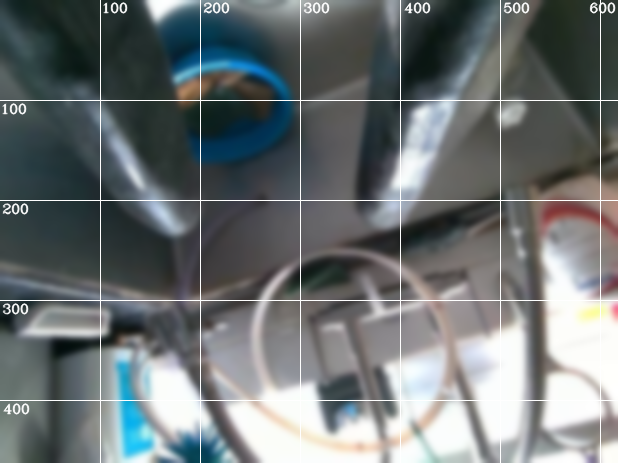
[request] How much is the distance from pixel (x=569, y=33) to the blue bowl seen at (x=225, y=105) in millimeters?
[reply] About 379 millimeters.
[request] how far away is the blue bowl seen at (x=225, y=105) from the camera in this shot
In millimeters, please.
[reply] About 466 millimeters.
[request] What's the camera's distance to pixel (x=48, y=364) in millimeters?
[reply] About 393 millimeters.
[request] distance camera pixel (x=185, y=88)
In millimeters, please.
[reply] About 425 millimeters.
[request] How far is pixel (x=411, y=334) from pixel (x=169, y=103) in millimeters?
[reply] About 443 millimeters.
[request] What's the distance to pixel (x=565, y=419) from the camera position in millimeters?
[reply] About 407 millimeters.
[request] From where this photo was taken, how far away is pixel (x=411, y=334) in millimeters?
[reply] About 467 millimeters.
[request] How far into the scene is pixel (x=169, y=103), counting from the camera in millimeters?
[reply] About 81 millimeters.
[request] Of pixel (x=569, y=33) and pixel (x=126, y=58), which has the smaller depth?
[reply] Pixel (x=126, y=58).
